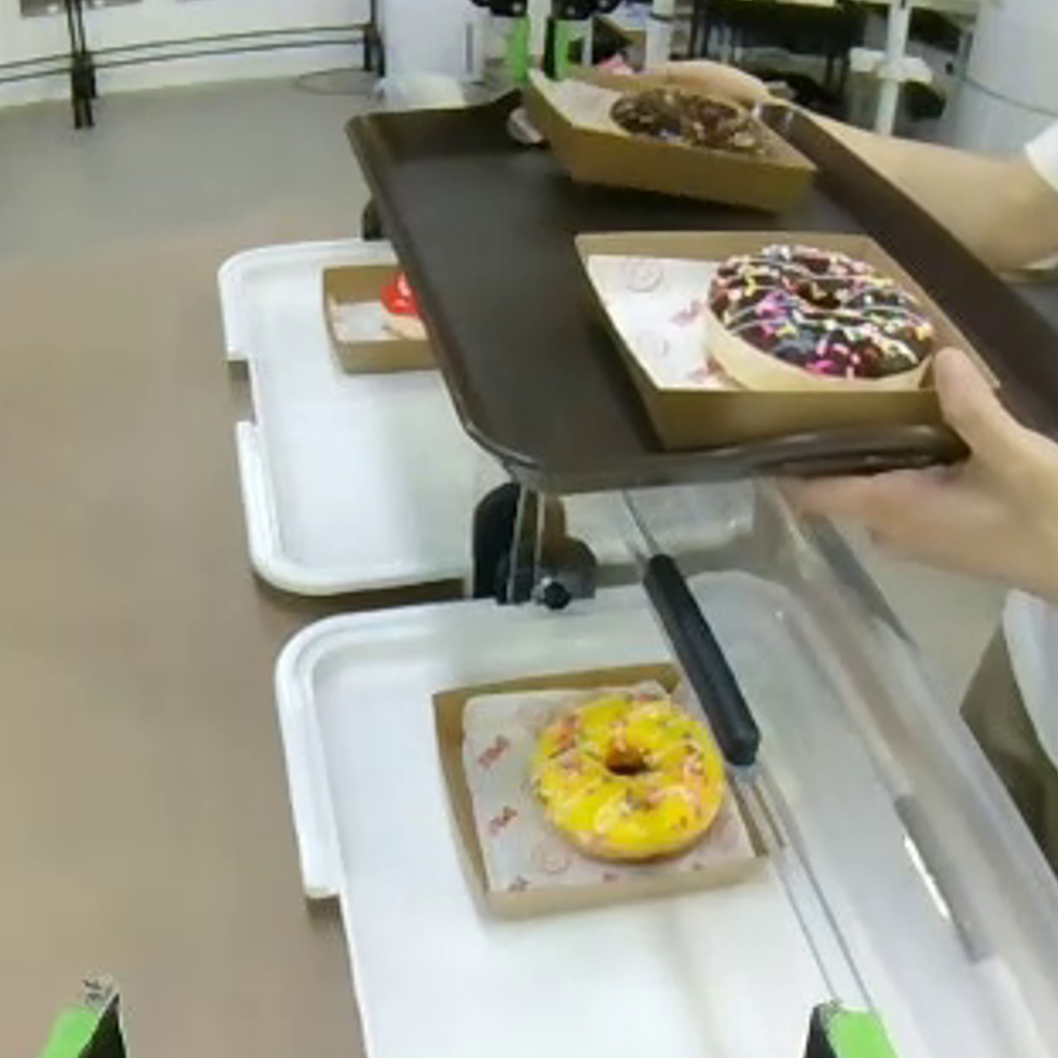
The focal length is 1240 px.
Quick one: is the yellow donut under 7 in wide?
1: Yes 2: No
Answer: 1: Yes
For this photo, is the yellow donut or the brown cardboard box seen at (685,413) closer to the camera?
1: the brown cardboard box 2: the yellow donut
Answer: 1: the brown cardboard box
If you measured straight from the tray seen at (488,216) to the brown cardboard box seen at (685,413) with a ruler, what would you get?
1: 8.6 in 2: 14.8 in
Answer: 1: 8.6 in
